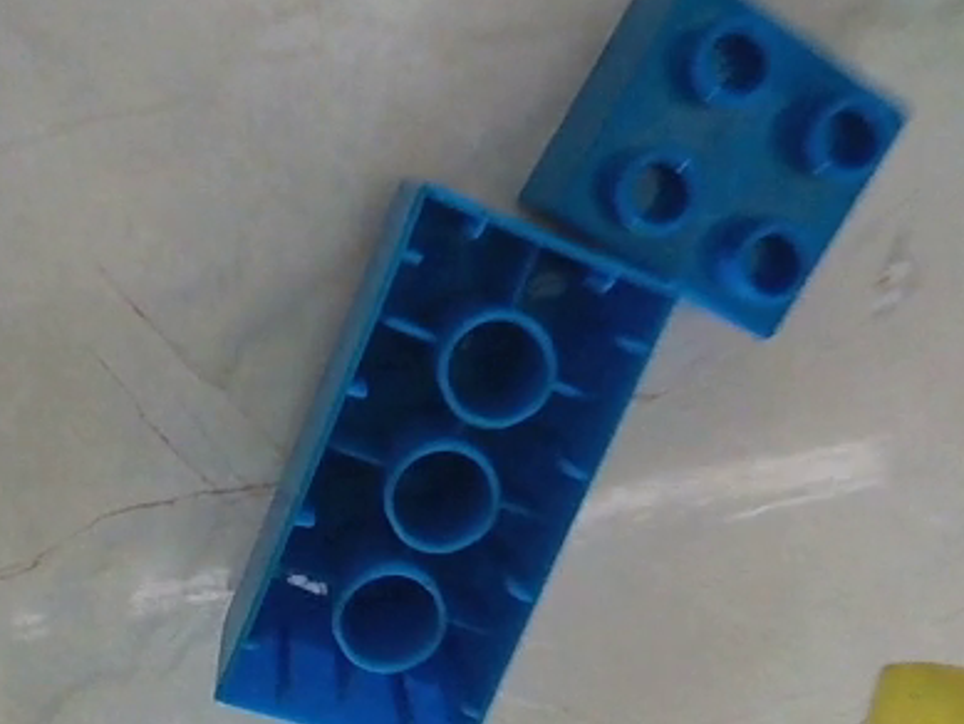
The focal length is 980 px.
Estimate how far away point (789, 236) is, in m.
0.108
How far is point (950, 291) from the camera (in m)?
0.139
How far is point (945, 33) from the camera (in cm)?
13.1
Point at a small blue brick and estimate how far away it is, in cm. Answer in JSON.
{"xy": [717, 150], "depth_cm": 10.9}
